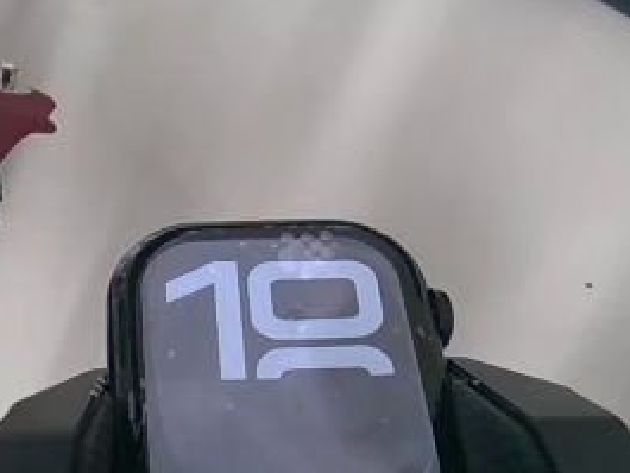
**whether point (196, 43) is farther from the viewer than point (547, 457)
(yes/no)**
yes

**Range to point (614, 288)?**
13.3 cm

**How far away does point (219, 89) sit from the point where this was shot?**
19.2 cm

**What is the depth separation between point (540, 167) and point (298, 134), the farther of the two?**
3.4 cm

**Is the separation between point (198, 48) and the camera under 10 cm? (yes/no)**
no

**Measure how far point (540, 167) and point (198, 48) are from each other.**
8.5 cm

